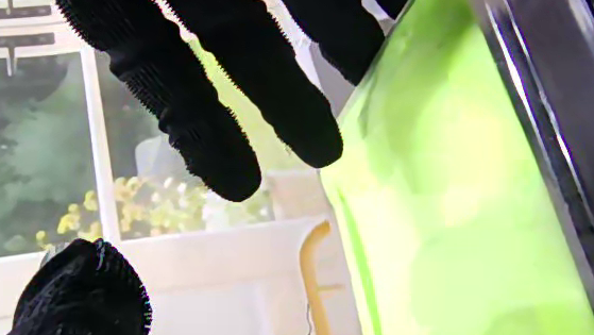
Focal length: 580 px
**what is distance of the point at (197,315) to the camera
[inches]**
Roughly 16.6 inches

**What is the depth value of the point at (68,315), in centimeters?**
Roughly 7.5 centimeters

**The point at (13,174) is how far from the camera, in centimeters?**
Roughly 44.1 centimeters

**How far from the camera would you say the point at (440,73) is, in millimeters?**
Roughly 131 millimeters

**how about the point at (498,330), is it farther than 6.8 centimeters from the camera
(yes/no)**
Yes

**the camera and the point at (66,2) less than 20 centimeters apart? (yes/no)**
Yes

